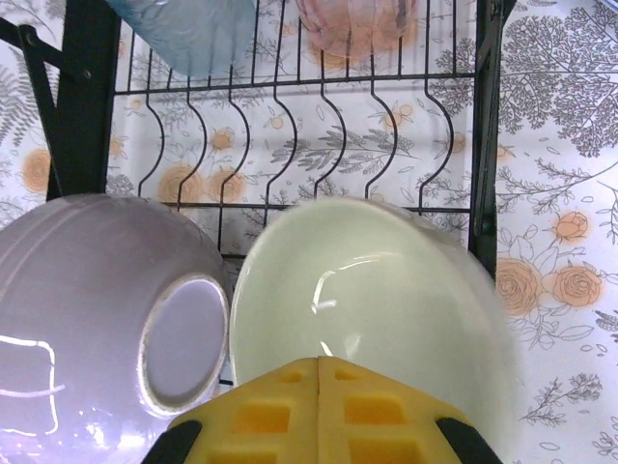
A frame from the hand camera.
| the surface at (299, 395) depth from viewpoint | 7.1 cm. |
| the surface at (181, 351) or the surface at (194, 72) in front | The surface at (181, 351). |
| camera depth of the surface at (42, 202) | 34.3 cm. |
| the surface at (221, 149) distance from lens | 30.6 cm. |
